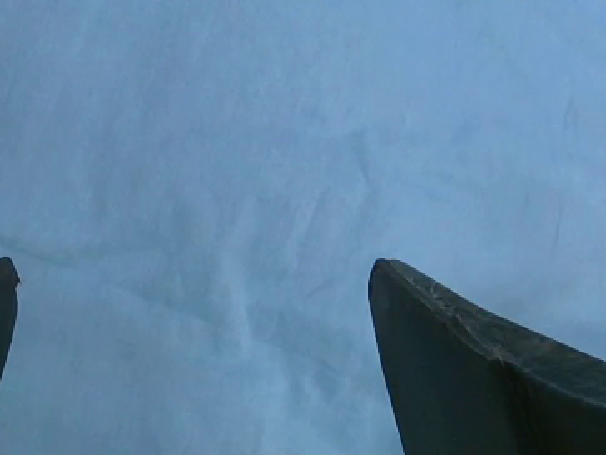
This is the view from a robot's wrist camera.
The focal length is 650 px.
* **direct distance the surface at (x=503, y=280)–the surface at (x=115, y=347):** 21.4 cm
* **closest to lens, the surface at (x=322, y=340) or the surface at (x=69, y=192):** the surface at (x=69, y=192)
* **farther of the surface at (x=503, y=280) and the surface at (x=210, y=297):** the surface at (x=503, y=280)
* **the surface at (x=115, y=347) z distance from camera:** 25.9 cm
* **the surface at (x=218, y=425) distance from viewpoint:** 28.2 cm
